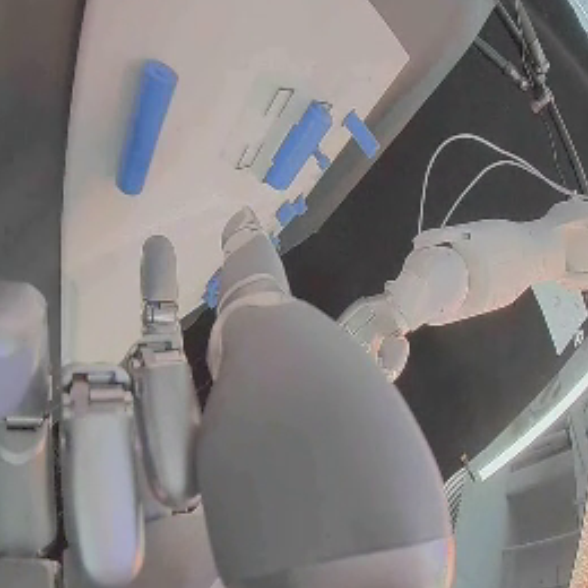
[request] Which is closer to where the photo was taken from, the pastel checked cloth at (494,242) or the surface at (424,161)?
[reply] I can't find the pastel checked cloth in this picture.
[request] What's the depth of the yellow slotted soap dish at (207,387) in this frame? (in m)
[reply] I don't see any yellow slotted soap dish in this image.
